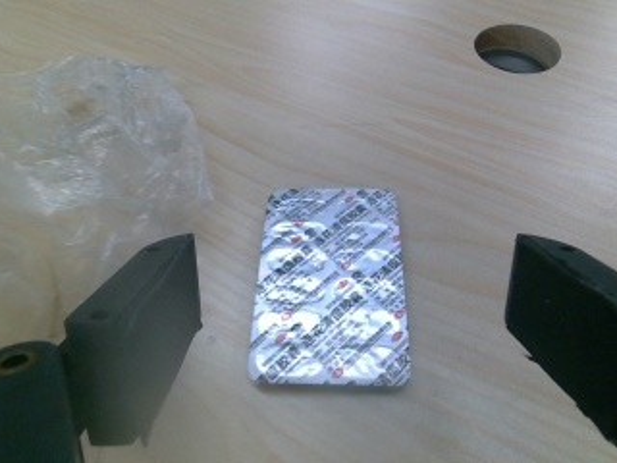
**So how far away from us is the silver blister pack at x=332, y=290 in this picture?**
~0.162 metres

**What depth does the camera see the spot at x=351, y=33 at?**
~0.270 metres

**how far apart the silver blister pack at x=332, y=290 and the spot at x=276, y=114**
~0.115 metres

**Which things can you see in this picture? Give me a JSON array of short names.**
["silver blister pack", "clear plastic bag", "wooden table", "round hole in the table", "black gripper fingers"]

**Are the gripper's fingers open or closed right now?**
Open

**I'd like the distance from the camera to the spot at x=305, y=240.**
~0.176 metres

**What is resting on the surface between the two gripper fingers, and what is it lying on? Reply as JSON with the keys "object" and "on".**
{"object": "silver blister pack", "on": "light wooden table"}

